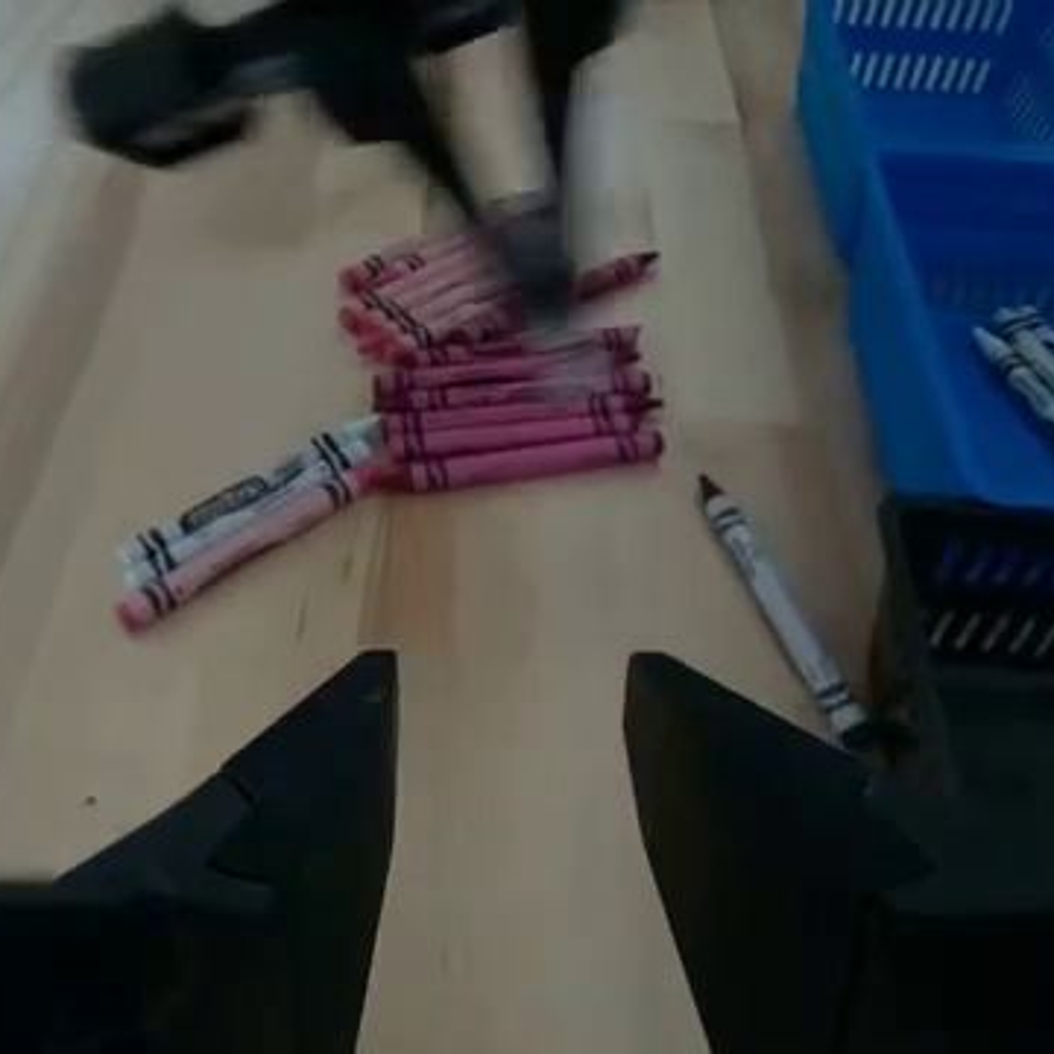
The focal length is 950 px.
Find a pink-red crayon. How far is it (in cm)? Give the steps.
Pixel: (314, 502)
Endpoints: (122, 619), (385, 460)
Span in pixels = sqrt((385 - 122)^2 + (619 - 460)^2) = 307 px
Physical span ≈ 9.1 cm
Distance = focal length * physical span / span in pixels = 950 * 9.1 / 307 = 28.2 cm
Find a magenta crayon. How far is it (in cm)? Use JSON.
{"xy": [607, 405], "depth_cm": 30.6}
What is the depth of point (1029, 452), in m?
0.299
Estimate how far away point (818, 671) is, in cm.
24.6
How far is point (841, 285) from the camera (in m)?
0.352
